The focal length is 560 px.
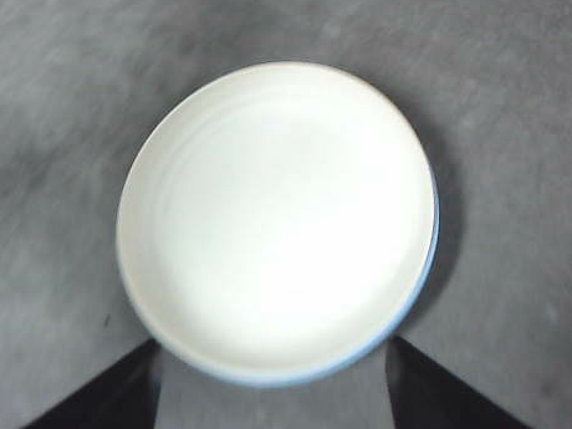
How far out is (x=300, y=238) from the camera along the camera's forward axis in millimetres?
357

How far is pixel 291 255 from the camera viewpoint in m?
0.355

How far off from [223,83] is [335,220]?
13.2 centimetres

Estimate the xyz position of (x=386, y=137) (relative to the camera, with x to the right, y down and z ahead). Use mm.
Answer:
(61, -47, 346)

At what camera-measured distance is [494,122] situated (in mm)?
350

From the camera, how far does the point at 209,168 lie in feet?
1.299

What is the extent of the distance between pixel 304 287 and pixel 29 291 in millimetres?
218

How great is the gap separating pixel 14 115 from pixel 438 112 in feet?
1.177

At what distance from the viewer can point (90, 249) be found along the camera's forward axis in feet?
1.363

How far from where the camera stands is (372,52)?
15.67 inches

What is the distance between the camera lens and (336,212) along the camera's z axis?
355 millimetres

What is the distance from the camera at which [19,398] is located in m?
0.389

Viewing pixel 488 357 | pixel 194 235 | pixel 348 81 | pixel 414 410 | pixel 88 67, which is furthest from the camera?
pixel 88 67

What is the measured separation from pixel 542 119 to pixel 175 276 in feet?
0.815

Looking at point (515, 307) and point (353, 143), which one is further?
point (353, 143)

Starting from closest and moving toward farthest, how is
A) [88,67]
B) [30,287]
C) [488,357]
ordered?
[488,357] < [30,287] < [88,67]

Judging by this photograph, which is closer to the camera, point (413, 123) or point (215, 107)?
point (413, 123)

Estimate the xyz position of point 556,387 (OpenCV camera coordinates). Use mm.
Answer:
(137, 88, 288)

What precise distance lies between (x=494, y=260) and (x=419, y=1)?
193 millimetres

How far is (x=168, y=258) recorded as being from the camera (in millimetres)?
378

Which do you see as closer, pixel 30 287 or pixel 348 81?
pixel 348 81

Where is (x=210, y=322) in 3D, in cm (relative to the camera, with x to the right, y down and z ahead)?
(-4.8, 6.9, 35.3)

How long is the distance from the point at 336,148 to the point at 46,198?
239 millimetres
